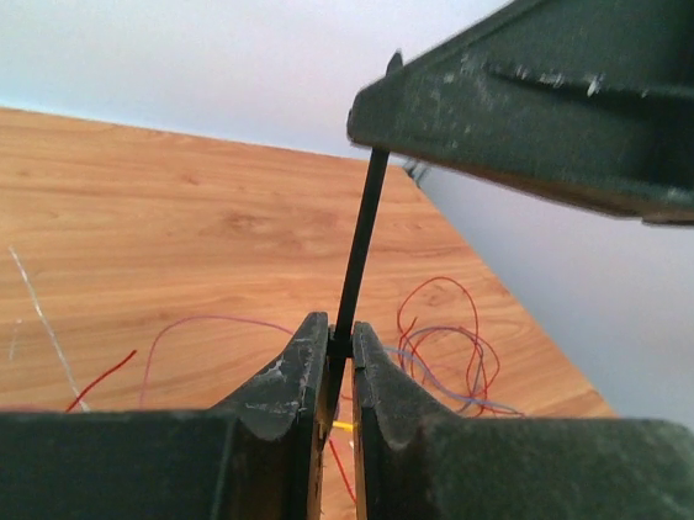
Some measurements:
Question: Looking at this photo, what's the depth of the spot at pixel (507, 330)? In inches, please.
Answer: about 23.3 in

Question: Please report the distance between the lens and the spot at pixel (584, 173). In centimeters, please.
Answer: about 11.4 cm

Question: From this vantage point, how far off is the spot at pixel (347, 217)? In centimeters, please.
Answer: about 60.2 cm

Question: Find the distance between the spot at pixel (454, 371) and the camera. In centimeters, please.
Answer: about 48.1 cm

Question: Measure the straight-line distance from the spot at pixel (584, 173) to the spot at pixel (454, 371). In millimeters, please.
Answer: about 393 mm

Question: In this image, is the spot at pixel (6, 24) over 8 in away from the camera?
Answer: yep

